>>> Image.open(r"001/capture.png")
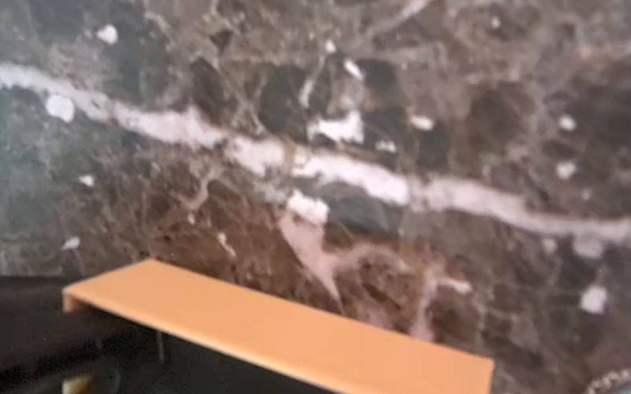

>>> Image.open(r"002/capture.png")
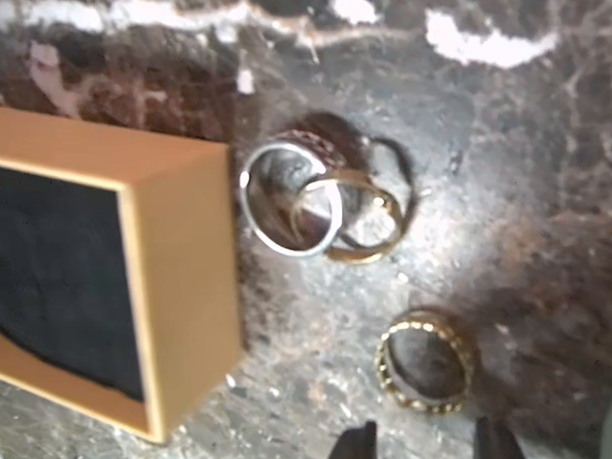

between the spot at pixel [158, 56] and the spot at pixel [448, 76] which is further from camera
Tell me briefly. The spot at pixel [158, 56], I'd say.
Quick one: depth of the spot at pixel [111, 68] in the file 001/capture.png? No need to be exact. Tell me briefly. About 12 cm.
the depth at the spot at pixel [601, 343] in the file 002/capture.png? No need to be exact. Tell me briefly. Somewhere near 9 cm.
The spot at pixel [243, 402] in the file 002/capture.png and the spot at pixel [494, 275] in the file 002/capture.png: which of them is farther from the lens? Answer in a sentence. It's the spot at pixel [243, 402] in the file 002/capture.png.
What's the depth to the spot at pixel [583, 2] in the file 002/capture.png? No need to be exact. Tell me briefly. Depth: 7 cm.
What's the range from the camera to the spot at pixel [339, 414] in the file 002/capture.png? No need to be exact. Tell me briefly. Somewhere near 13 cm.
